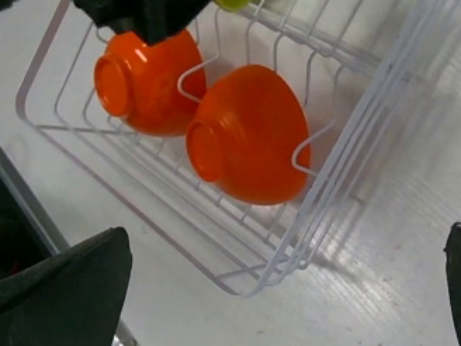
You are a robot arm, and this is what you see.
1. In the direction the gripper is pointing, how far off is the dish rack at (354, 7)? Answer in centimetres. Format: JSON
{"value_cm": 33.9}
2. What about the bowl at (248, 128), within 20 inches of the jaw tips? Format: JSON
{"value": true}
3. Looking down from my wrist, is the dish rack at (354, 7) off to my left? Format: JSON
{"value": false}
